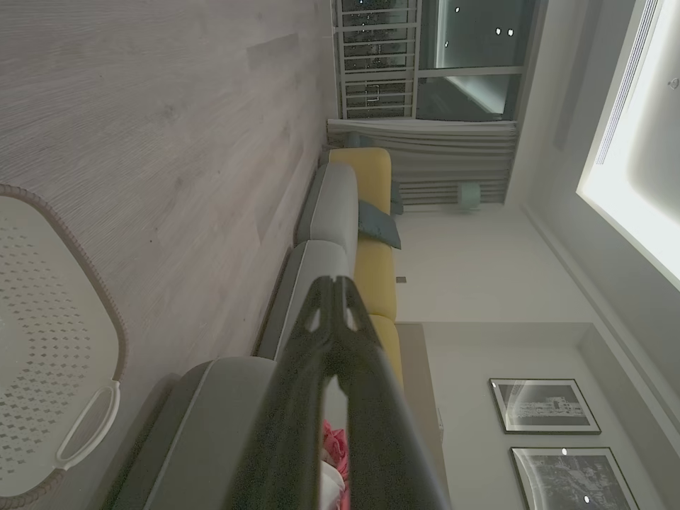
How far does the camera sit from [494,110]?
4.477 m

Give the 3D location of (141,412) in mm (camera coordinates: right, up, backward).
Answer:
(-436, -346, -756)

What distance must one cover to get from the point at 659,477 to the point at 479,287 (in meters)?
1.861

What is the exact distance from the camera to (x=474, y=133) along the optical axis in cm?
414.5

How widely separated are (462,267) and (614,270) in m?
1.429

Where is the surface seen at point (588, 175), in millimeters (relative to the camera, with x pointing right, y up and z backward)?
(2583, 831, -3487)

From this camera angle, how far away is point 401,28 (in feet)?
12.764

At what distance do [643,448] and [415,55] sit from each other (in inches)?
173.17

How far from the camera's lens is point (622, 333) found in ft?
9.660

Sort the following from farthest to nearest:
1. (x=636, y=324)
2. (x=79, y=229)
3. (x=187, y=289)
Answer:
(x=636, y=324)
(x=187, y=289)
(x=79, y=229)

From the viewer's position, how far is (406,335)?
2777mm

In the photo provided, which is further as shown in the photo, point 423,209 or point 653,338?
point 423,209

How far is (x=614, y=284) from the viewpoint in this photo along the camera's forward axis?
3258mm

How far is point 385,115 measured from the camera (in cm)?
450.3

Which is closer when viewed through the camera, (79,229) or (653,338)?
(79,229)

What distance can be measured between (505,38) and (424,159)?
1.704m

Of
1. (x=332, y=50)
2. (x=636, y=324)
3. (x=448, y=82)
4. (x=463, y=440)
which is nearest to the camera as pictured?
(x=463, y=440)

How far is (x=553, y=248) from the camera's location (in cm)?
387.3

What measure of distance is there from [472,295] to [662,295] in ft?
4.998

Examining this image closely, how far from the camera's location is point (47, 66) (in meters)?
0.521

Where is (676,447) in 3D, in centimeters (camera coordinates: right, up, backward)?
(232.9, -133.8, -226.7)

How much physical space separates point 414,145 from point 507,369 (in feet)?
9.003

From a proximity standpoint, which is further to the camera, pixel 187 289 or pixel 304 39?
pixel 304 39
